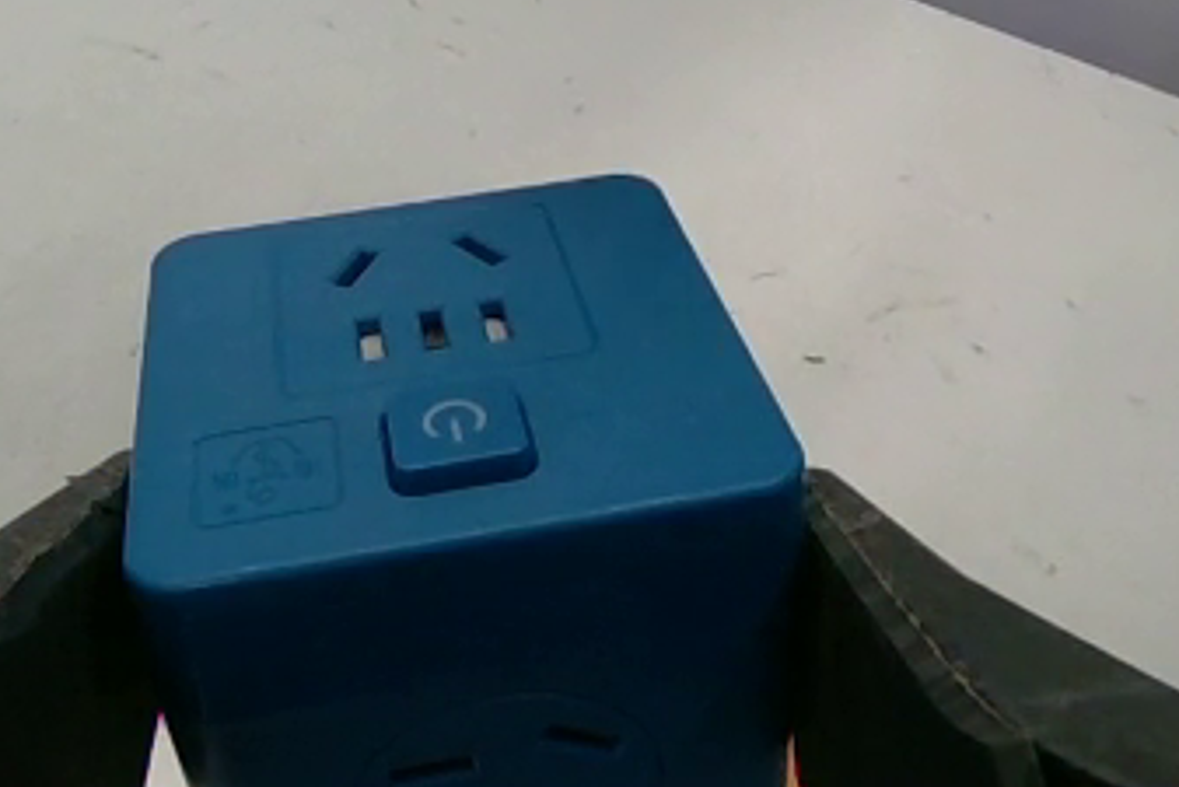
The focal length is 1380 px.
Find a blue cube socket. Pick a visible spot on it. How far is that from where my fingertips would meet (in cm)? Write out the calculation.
Where the fingertips would meet: at (480, 496), depth ≈ 14.9 cm
Blue cube socket: at (467, 487), depth ≈ 11.7 cm
Ahead = object depth - fingertip depth = 11.7 - 14.9 = -3.2 cm
Right of the fingertips ≈ 0.0 cm
Down from the fingertips ≈ -0.4 cm
Total distance = sqrt(ahead^2 + right^2 + down^2) = sqrt((-3.2)^2 + 0.0^2 + (-0.4)^2) = 3.2 cm
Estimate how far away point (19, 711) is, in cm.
10.0
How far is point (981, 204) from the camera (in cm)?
56.5
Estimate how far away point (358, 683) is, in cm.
11.8
